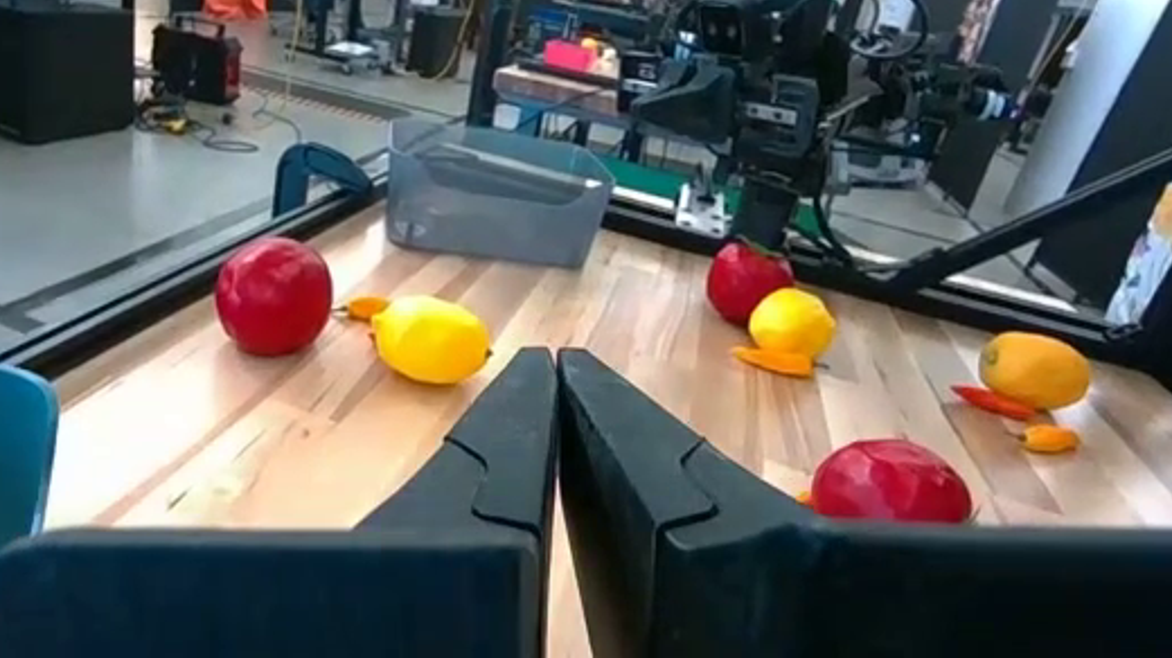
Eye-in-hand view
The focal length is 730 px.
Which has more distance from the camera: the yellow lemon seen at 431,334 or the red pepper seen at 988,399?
The red pepper
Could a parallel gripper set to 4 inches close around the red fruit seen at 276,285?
Yes
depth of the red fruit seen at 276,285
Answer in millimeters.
~414 millimeters
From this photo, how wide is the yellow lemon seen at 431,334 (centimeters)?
~6.6 centimeters
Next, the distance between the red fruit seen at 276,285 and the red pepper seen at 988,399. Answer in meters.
~0.505 meters
